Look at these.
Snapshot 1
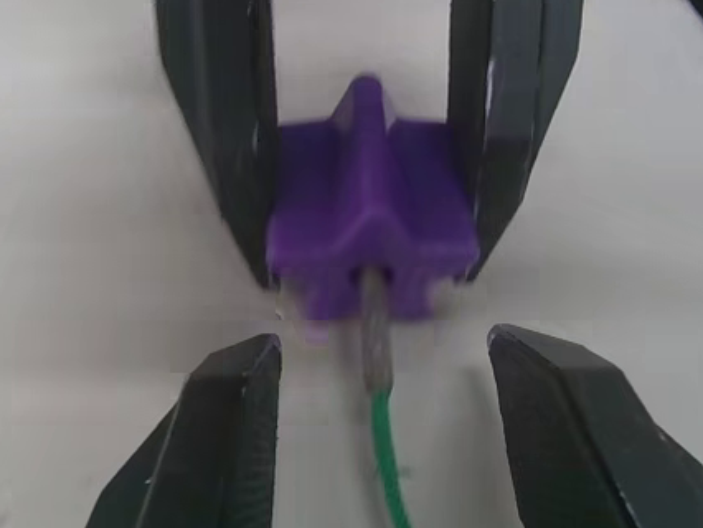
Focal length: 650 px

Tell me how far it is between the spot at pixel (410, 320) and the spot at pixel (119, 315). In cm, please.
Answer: approx. 5 cm
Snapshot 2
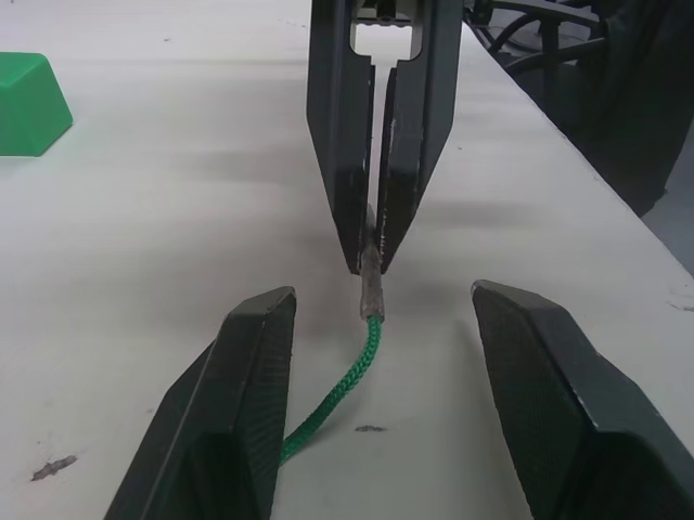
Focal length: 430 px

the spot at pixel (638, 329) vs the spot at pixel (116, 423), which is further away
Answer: the spot at pixel (638, 329)
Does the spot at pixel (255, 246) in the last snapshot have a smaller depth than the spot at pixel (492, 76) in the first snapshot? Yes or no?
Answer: no
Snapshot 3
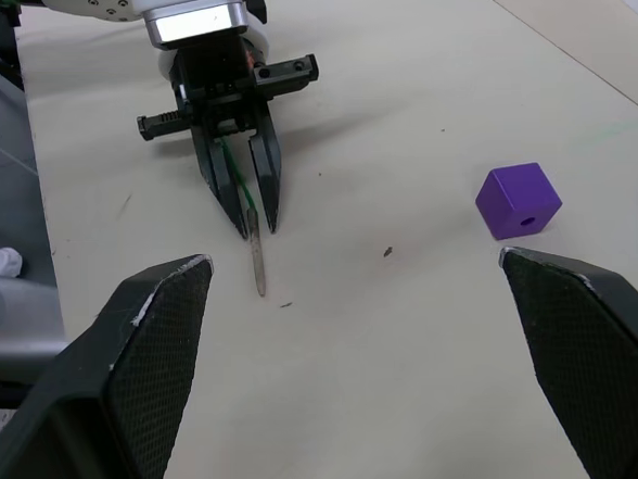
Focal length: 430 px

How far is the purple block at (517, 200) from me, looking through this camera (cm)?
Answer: approx. 22 cm
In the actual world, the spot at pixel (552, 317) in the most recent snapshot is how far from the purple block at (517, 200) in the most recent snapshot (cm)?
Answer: approx. 15 cm
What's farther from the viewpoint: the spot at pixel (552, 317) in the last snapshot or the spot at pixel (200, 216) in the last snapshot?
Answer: the spot at pixel (200, 216) in the last snapshot
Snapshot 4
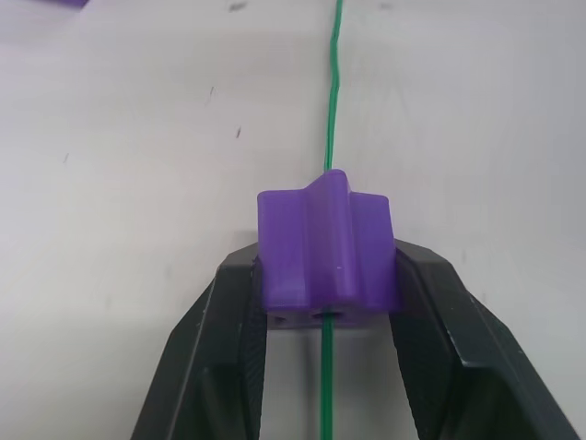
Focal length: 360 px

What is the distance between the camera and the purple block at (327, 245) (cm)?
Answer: approx. 8 cm
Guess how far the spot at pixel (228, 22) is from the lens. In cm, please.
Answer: approx. 15 cm
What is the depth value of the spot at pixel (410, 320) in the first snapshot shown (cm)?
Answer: approx. 11 cm
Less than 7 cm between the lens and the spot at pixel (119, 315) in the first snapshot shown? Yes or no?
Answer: no
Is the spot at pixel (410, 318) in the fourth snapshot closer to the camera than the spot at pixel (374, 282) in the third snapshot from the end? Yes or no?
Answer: yes
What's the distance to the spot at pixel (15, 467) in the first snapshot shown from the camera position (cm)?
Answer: approx. 9 cm
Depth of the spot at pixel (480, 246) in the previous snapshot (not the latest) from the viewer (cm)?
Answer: approx. 23 cm
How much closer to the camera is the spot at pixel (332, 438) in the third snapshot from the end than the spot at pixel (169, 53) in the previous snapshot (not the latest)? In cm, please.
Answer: 14 cm
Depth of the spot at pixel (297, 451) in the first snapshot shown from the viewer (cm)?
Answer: approx. 10 cm
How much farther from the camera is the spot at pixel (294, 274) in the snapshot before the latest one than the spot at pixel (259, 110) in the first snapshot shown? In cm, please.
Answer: 13 cm
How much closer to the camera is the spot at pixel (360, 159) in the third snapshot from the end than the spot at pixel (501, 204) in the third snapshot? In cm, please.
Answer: 13 cm
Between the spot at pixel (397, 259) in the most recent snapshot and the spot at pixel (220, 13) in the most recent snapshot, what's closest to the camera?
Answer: the spot at pixel (397, 259) in the most recent snapshot
